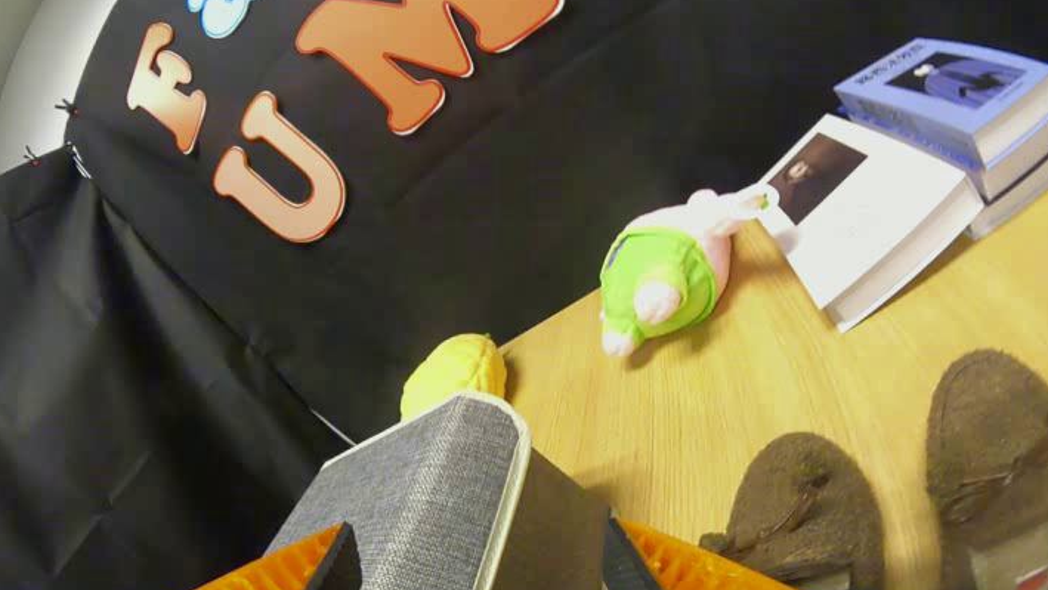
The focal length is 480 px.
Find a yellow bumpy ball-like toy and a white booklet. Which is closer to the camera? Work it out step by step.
Yellow bumpy ball-like toy: at (463, 365), depth ≈ 58.4 cm
White booklet: at (877, 203), depth ≈ 26.7 cm
Comparison: 26.7 < 58.4
Answer: white booklet
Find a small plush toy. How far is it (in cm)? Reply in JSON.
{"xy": [667, 259], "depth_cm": 38.3}
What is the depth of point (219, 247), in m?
0.977
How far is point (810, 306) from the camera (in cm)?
33.7
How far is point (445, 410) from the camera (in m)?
0.270
